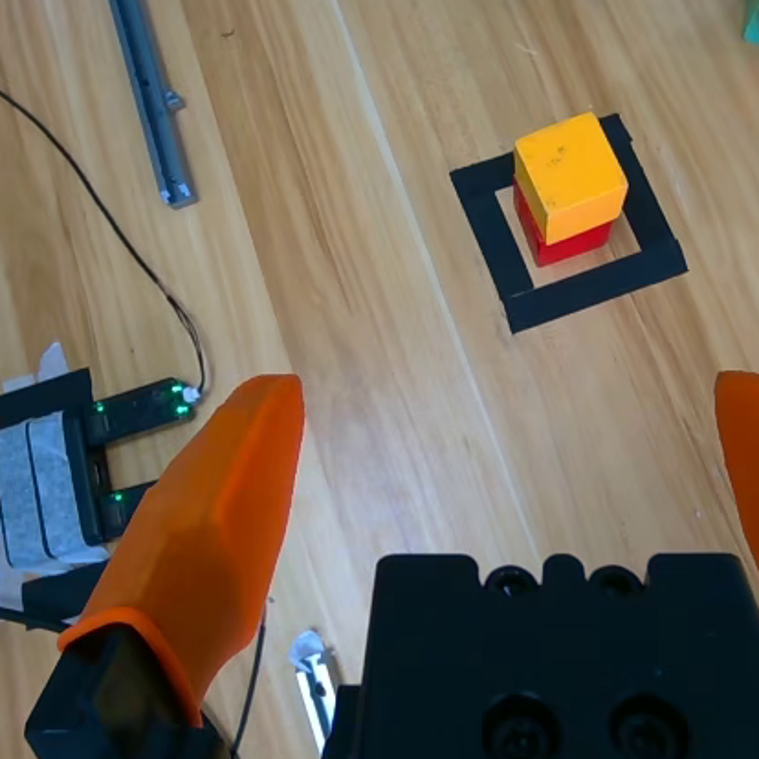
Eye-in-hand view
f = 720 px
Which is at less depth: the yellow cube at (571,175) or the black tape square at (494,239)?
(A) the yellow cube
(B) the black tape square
A
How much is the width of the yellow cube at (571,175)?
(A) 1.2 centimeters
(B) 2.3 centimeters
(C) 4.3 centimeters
C
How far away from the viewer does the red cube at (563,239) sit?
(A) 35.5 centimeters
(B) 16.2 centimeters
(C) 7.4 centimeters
A
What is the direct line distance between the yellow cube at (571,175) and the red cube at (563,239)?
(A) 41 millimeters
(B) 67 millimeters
A
